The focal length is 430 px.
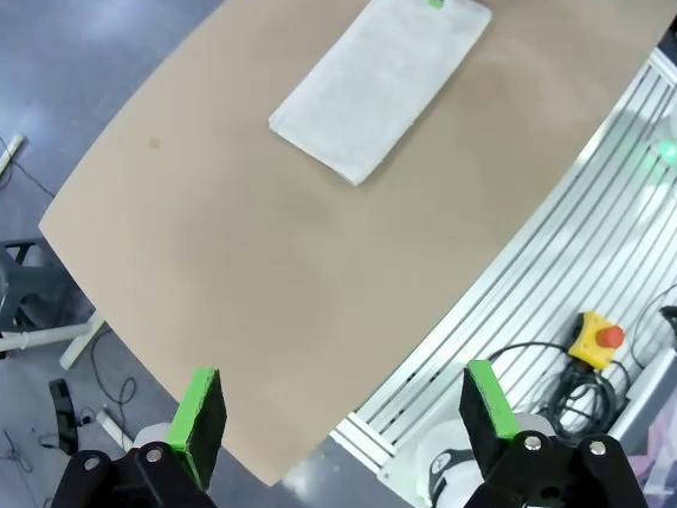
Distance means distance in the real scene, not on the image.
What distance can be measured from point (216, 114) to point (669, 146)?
2.802 ft

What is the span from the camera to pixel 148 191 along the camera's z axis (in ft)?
2.032

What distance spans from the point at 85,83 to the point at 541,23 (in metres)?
1.867

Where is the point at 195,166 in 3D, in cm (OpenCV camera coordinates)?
(-21.4, -13.2, 61.4)

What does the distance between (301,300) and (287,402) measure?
0.483ft

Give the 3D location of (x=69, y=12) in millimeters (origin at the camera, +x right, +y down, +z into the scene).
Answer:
(-1409, -1262, 1674)

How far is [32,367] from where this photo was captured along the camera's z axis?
159.6 centimetres

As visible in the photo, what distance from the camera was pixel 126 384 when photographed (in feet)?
5.062

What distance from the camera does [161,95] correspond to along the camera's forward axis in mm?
628

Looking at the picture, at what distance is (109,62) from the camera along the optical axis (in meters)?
1.620

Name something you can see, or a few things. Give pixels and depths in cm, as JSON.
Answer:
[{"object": "tan tabletop", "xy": [260, 275], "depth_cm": 59.5}]

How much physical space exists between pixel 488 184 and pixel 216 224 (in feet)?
1.287

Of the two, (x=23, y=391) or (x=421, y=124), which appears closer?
(x=421, y=124)

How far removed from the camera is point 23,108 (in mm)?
1663

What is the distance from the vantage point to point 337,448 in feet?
4.741

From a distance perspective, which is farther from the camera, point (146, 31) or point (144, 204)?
point (146, 31)

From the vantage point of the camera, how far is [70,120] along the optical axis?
1623 millimetres
